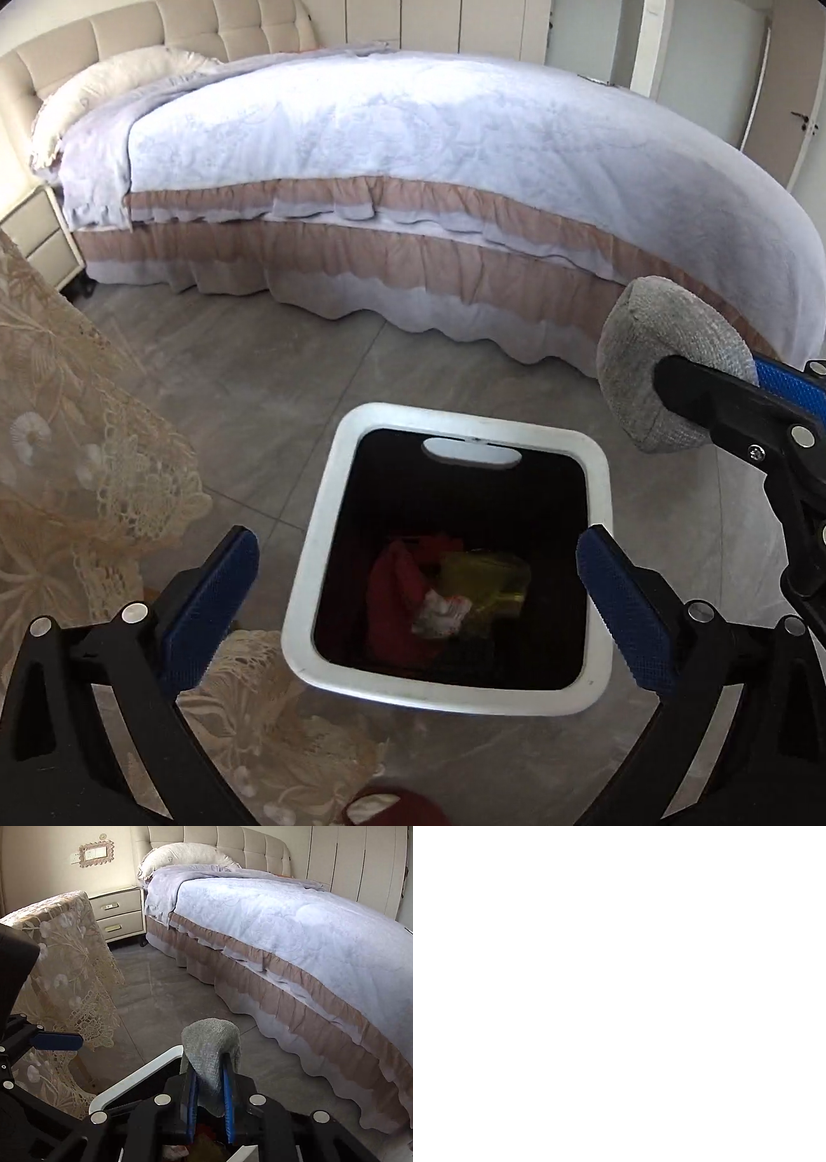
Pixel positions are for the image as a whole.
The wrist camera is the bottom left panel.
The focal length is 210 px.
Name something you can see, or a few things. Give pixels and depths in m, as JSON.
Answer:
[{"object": "grey knitted cloth", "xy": [211, 1056], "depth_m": 0.103}]

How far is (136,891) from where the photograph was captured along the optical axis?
4.012ft

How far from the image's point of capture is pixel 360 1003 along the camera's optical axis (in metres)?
0.385

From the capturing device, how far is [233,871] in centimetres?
139.3

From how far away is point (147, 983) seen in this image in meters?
1.059

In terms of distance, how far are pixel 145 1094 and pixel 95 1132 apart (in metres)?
0.288

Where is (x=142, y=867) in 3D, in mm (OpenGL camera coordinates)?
(-436, 880, -1186)

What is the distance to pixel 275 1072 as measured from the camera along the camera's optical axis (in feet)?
2.053

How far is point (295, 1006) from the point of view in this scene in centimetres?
57.9

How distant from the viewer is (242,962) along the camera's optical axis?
28.78 inches

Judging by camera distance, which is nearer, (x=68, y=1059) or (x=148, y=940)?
(x=68, y=1059)

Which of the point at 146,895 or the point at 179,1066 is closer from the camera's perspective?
the point at 179,1066

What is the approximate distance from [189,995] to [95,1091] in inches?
23.65

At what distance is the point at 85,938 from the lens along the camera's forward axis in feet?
1.026

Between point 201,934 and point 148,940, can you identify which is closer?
point 201,934

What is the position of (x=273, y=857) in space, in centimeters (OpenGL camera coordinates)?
(77.2, 162.8, -196.7)

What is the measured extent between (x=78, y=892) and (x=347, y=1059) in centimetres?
77.9

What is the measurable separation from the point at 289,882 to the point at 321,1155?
5.808 ft
